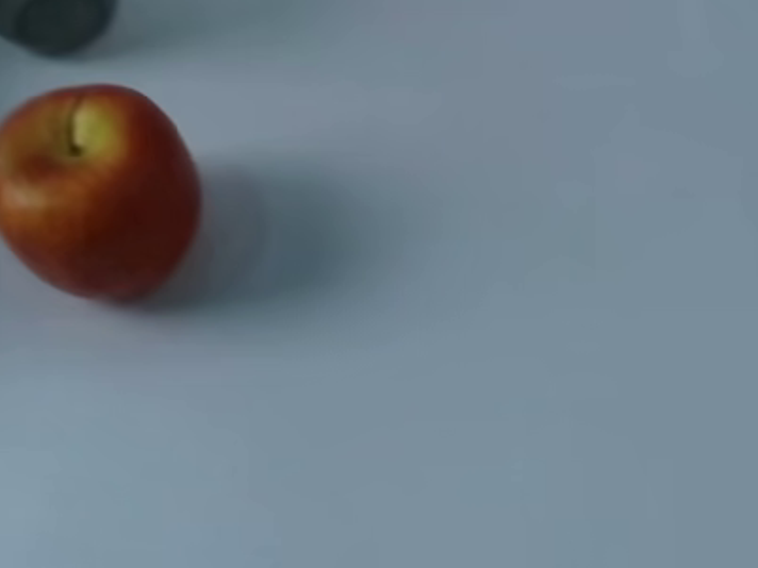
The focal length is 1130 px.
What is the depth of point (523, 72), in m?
0.508
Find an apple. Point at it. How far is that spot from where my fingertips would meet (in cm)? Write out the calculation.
Where the fingertips would meet: at (428, 547), depth ≈ 12.0 cm
Apple: at (89, 170), depth ≈ 40.9 cm
Forward = object depth - fingertip depth = 40.9 - 12.0 = 28.9 cm
Right of the fingertips ≈ -11.0 cm
Down from the fingertips ≈ -6.1 cm
Straight-line distance = sqrt(forward^2 + right^2 + down^2) = sqrt(28.9^2 + (-11.0)^2 + (-6.1)^2) = 31.5 cm
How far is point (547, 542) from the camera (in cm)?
39.8
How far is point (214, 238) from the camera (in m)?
0.472
